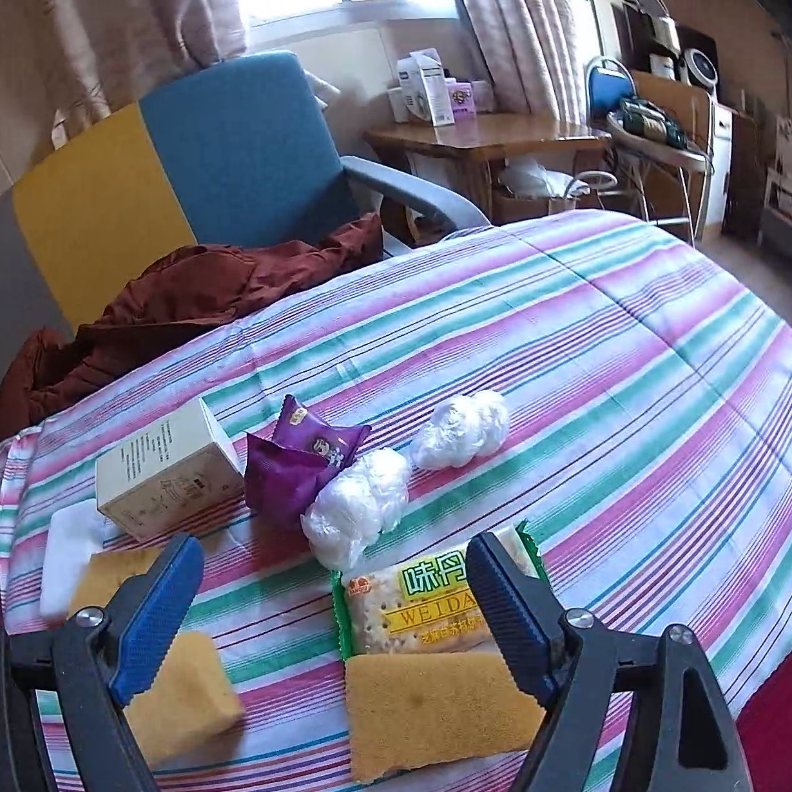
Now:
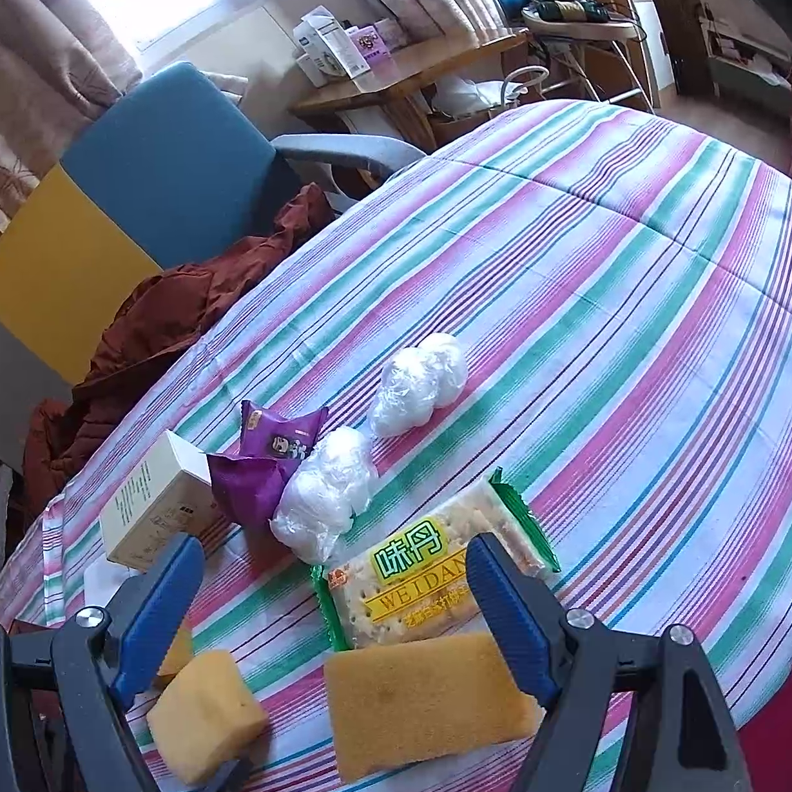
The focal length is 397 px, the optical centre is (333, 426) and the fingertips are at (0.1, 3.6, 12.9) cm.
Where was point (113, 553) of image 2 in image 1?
[106, 505]
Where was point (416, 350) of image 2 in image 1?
[471, 399]
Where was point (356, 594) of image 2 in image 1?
[377, 605]
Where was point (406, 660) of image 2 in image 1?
[438, 668]
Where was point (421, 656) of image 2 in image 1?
[451, 667]
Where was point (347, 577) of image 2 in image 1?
[370, 586]
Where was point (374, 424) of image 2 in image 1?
[422, 453]
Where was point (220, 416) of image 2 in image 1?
[245, 402]
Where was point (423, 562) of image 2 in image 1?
[448, 587]
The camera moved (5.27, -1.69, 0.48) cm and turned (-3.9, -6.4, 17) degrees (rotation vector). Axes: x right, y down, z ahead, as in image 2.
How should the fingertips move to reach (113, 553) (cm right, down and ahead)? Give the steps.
Match in image 1: (106, 505)
Lens distortion: too large to triangulate
Estimated depth ≈ 24.0 cm
Right of the camera ≈ -15.5 cm
Down from the camera ≈ 9.0 cm
Offset = (right, down, depth) − fingertips = (-15.5, 9.0, 24.0) − (0.1, 3.6, 12.9) = (-15.6, 5.4, 11.1) cm
Between the fingers? no
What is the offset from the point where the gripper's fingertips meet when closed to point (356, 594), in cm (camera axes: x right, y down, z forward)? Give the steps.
Match in image 1: (377, 605)
Lens distortion: small
Corrected for the turn = (377, 605) rotated by (3.9, 6.4, -17) degrees = (467, 551)
Shift in x = 467 − 356 = 111 px
Pixels from centre = 467 − 333 = 134 px
Depth = (focal length × move right − pixels from centre × move ahead) / shift = (397 × 5.27 − 134 × 0.48) / 111 = (2092.19 − 64.32) / 111 = 2027.87 / 111 = 18.3 cm
Right of the camera ≈ 1.2 cm
Down from the camera ≈ 8.3 cm
Offset = (right, down, depth) − fingertips = (1.2, 8.3, 18.3) − (0.1, 3.6, 12.9) = (1.1, 4.7, 5.4) cm
Between the fingers? no
